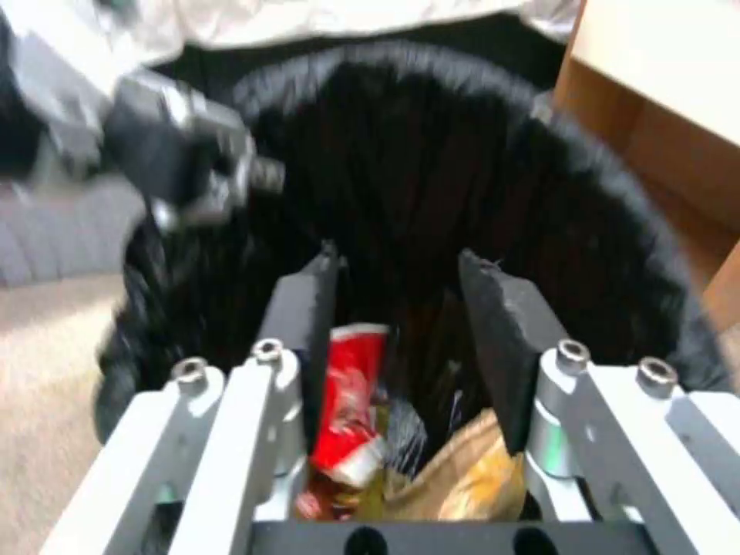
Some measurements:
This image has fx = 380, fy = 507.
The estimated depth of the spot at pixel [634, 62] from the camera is 25 inches.
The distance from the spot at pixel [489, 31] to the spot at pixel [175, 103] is 27 inches.
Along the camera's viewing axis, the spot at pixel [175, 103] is 6 inches out.
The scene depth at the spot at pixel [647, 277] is 7 inches.
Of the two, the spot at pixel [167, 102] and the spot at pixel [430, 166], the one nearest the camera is the spot at pixel [167, 102].
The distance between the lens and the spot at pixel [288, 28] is 22 inches.
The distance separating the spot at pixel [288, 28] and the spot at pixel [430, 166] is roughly 16 inches.
